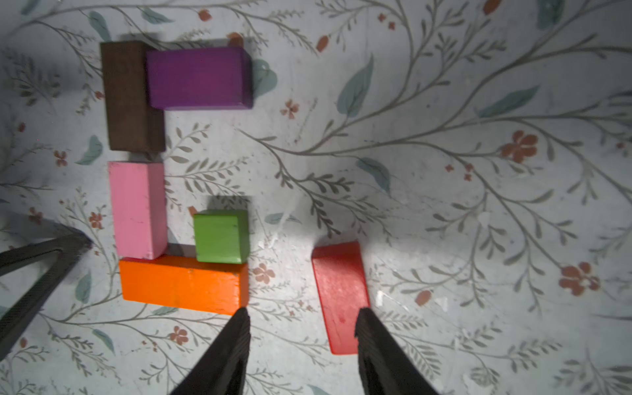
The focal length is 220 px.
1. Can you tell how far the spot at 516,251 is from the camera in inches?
4.9 in.
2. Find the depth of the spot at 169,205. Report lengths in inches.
6.2 in.
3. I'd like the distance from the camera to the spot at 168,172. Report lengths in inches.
6.0 in.
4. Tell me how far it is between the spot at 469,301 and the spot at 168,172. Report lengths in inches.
8.2 in.
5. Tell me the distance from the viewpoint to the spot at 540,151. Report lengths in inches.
4.5 in.
